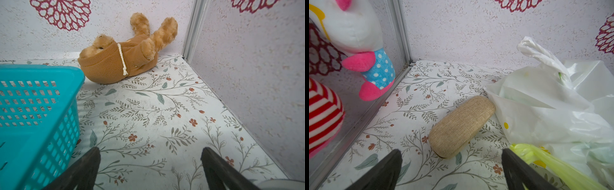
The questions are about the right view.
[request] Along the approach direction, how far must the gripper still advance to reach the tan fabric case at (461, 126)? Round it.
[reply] 8 cm.
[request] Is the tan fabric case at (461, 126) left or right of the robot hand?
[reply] Right.
